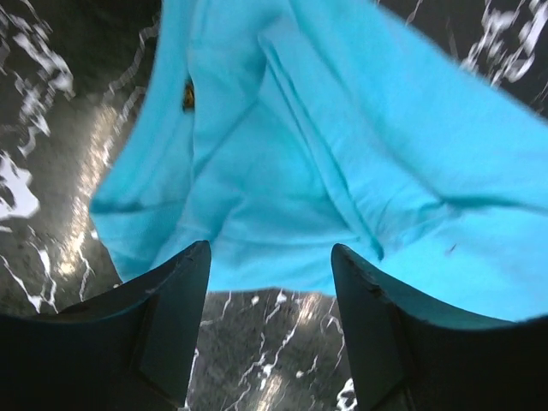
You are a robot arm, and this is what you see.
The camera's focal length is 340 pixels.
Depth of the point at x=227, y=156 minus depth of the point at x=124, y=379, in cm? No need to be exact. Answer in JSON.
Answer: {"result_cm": 14}
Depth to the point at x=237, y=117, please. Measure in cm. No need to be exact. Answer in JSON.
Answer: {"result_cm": 21}
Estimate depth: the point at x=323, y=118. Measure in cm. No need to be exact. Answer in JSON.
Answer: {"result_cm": 21}
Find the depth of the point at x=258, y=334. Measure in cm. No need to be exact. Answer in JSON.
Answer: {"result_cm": 27}
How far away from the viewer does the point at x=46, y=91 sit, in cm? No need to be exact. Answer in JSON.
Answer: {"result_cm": 19}
